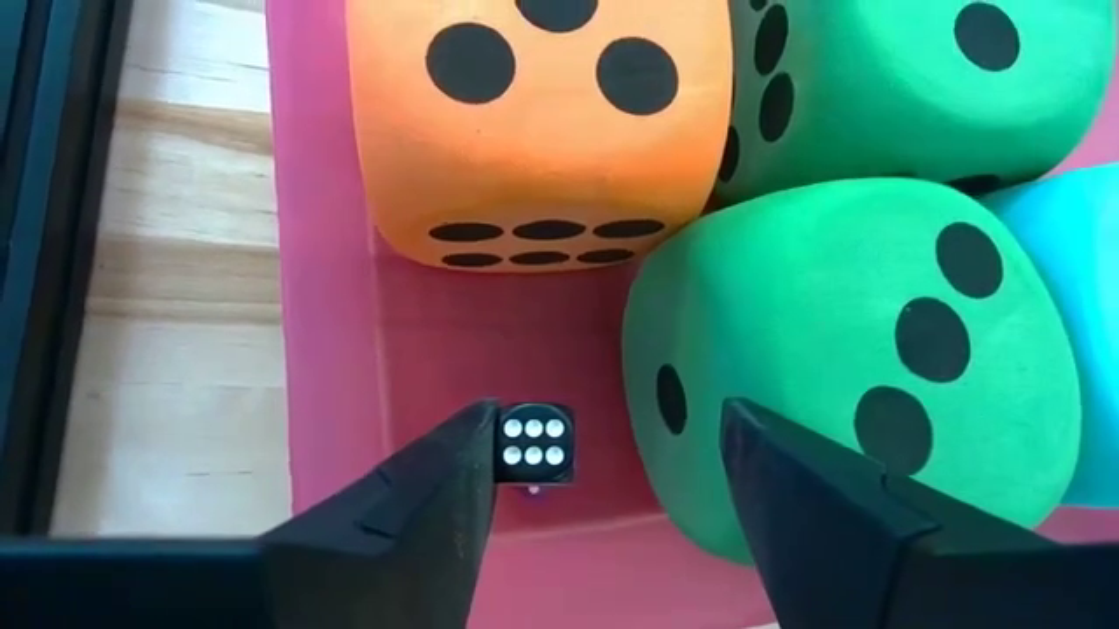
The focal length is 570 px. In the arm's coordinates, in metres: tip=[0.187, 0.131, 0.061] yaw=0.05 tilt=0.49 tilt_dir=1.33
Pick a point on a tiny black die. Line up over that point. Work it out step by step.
Tiny black die: pixel (537, 442)
Spot straight below the gripper: (561, 405)
Gap right in the picture ≈ -0.016 m
Gap up in the picture ≈ -0.003 m
Picture right, in the arm's axes = (cos(yaw), sin(yaw)) = (cos(0.05), sin(0.05)) = (0.999, 0.050)
Picture up, in the arm's axes = (-sin(yaw), cos(yaw)) = (-0.050, 0.999)
Move = gap right × picture right + gap up × picture up = -0.016 × (0.999, 0.050) + (-0.003) × (-0.050, 0.999) = (-0.016, -0.004) m
New position = tip + move = (0.187, 0.131) + (-0.016, -0.004) = (0.171, 0.127) m
Length of the move = √((-0.016)² + (-0.004)²) = 0.016 m
Lined up to begin with (within 0.02 m)? 0.016 < 0.02, so yes
